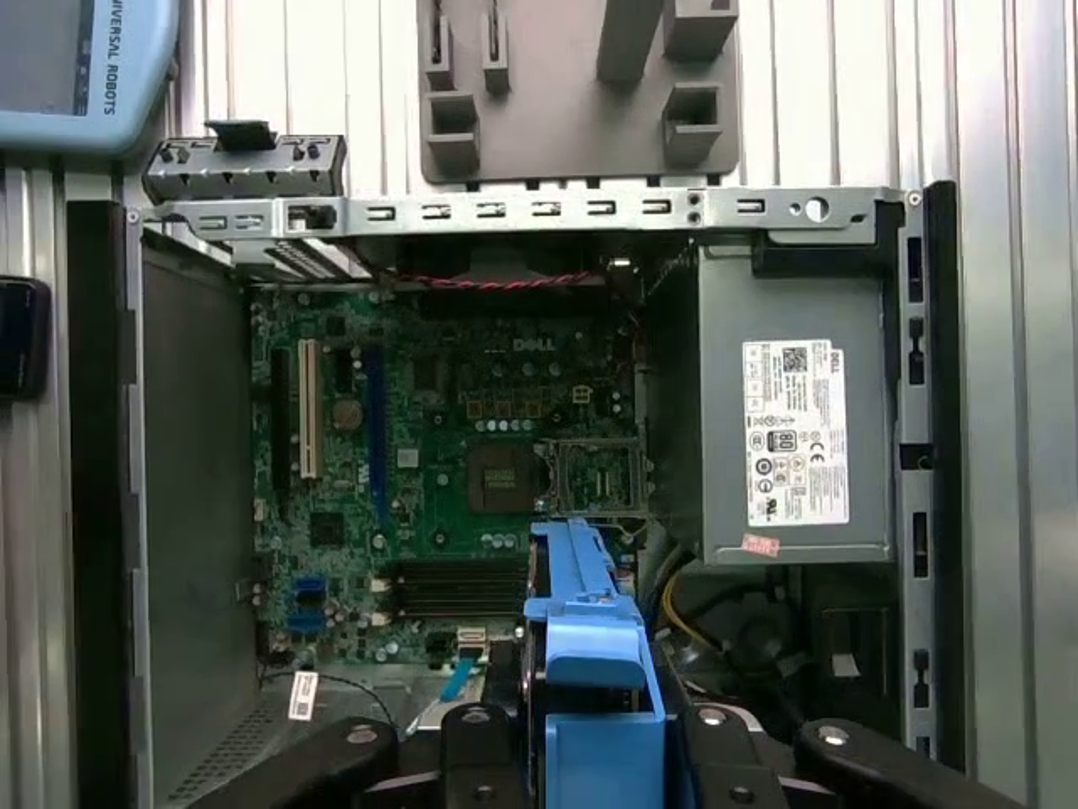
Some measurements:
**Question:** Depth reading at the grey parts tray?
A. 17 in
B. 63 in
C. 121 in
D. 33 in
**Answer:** A. 17 in

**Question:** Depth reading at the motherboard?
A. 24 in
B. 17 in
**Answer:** B. 17 in

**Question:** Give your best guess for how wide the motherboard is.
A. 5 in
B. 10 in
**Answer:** B. 10 in

